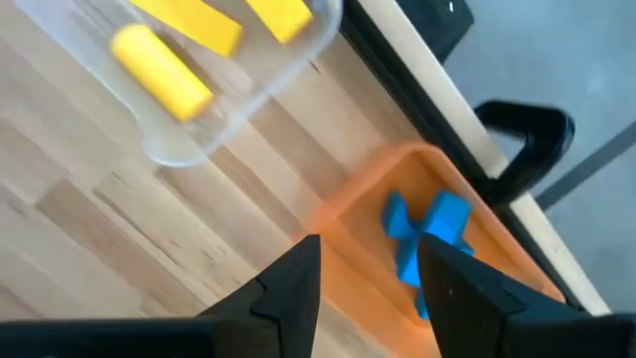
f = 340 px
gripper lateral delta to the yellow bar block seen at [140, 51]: 14.0 centimeters left
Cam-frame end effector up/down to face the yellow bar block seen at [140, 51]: Up
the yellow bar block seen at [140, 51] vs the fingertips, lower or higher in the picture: Higher
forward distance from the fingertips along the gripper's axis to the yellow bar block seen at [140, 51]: 13.8 centimeters
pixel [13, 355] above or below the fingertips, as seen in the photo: Below
